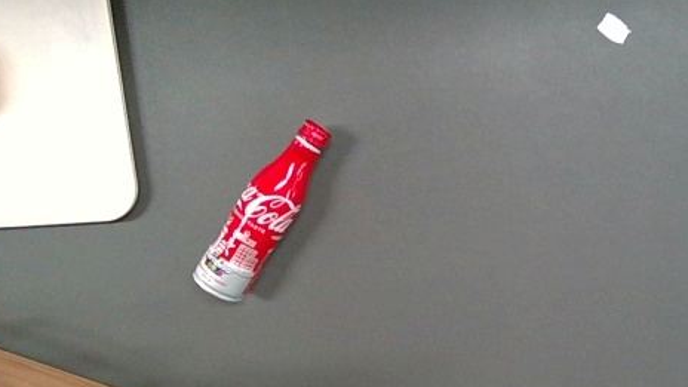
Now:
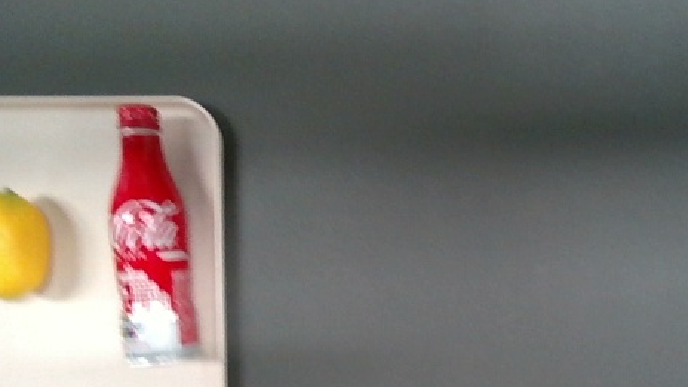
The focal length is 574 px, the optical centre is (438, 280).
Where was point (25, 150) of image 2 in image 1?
out of view
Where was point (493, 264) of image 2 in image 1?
[338, 56]
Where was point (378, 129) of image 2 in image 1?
out of view
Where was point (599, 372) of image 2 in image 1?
[432, 140]
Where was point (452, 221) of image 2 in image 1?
[302, 23]
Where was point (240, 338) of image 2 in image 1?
[144, 137]
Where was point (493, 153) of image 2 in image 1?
out of view
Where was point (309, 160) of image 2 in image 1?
out of view
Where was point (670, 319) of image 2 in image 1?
[484, 91]
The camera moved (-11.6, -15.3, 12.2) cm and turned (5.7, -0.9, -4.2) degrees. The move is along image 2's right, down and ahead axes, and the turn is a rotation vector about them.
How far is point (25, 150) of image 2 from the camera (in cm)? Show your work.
In image 1: out of view, so can't triangulate
Depth: about 45.5 cm
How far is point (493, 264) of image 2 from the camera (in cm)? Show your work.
In image 1: (338, 56)
Lens distortion: small
Corrected for the turn = (338, 56) rotated by (-5.7, 0.9, 4.2) degrees = (364, 114)
Parallax in y = 114 - 264 = -150 px
Pixels from centre = 114 - 280 = -166 px
Depth = (focal length * move down - pixels from centre * move ahead) / parallax = (574 * (-15.3) - (-166) * 12.2) / (-150) = (-8782.2 - (-2025.2)) / (-150) = -6757 / (-150) = 45.0 cm
